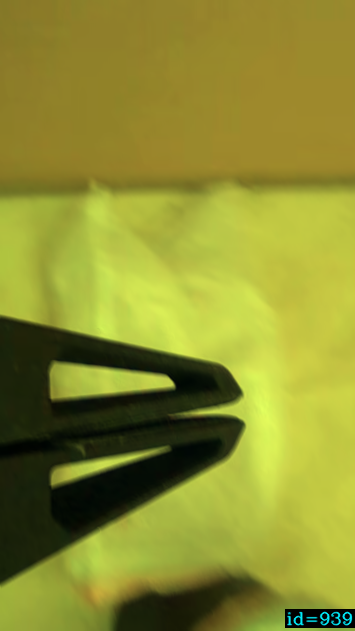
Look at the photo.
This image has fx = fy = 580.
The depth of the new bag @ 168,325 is 0.67 m.
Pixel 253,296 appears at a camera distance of 0.75 m.
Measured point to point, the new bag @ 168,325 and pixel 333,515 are 0.49 m apart.
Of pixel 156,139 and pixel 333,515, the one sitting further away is pixel 333,515.
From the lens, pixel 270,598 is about 0.55 m away.
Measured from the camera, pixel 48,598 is 0.72 m away.
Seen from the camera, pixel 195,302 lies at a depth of 0.72 m.
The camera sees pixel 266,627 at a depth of 0.52 m.
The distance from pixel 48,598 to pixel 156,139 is 0.57 m.
